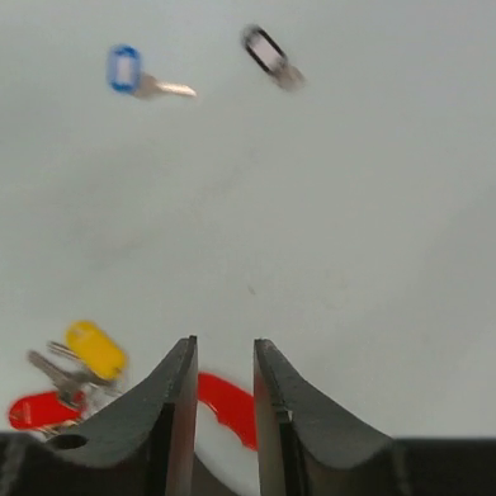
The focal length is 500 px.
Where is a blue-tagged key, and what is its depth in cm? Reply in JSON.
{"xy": [123, 57], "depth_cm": 41.7}
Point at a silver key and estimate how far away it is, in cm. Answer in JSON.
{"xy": [151, 86], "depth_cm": 41.3}
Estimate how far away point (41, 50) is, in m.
0.415
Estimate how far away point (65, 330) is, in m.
0.341
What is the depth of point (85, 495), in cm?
4.4
